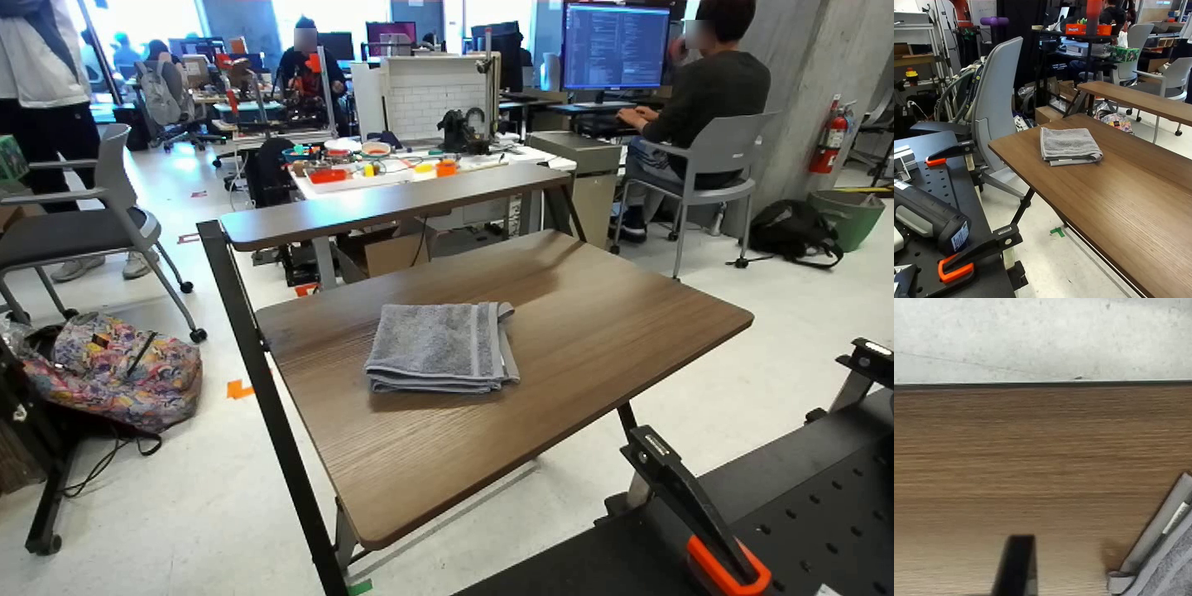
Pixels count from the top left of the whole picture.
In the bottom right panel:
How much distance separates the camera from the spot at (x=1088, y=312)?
1.222 m
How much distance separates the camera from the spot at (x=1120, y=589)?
0.623 m
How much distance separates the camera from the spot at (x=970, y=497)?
0.593 m
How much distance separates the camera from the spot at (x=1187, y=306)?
1.223 m
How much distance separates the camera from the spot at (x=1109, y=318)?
1.229 m
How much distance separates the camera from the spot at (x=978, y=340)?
1.244 m
